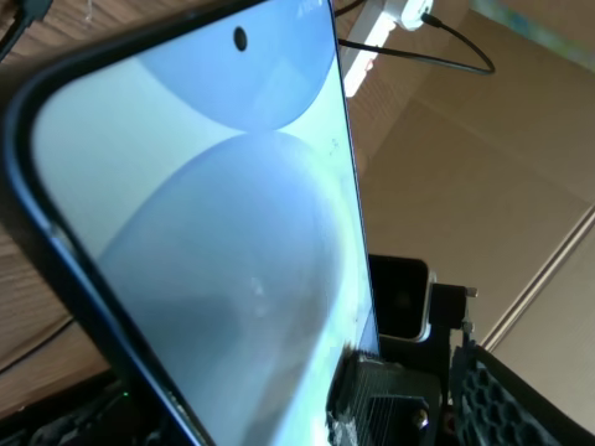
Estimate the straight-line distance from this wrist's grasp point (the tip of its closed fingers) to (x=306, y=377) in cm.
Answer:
0.5

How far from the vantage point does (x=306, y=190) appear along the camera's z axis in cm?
8.3

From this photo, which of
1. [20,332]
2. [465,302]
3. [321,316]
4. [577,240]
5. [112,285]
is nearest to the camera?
[112,285]

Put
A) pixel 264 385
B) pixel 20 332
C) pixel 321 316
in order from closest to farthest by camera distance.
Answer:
pixel 264 385, pixel 321 316, pixel 20 332

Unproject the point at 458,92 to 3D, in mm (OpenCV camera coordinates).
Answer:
(349, -284, 847)

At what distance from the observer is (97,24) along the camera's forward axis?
9.11 inches

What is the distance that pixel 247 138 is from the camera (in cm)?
6.3

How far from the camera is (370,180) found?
36.43 inches

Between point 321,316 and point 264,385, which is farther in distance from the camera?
point 321,316

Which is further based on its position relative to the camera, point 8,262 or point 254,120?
point 8,262

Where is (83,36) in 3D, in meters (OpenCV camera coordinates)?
(-0.117, -0.102, 0.230)

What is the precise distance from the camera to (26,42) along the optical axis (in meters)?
0.21

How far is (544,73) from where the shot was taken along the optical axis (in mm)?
782

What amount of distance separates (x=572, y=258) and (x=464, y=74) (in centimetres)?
44.5

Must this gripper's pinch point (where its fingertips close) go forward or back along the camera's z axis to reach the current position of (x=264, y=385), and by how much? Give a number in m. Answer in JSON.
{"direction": "back", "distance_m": 0.018}

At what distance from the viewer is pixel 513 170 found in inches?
31.83

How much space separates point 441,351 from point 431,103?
2.566 feet

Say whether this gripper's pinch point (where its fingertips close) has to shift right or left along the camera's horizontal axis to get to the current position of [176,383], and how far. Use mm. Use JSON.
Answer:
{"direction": "left", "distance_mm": 23}

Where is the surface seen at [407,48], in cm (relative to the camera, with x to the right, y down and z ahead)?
(18.3, -29.0, 65.7)

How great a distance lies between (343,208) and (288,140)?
0.03 meters

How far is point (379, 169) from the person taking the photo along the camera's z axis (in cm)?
91.5

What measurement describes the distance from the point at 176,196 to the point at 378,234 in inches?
35.19

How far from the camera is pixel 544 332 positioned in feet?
2.61

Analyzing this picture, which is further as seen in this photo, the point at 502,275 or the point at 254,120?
the point at 502,275

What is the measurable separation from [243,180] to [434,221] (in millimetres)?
867

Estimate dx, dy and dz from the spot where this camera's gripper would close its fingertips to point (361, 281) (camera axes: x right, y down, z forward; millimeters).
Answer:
(13, -16, 27)

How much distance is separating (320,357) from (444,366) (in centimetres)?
12.1
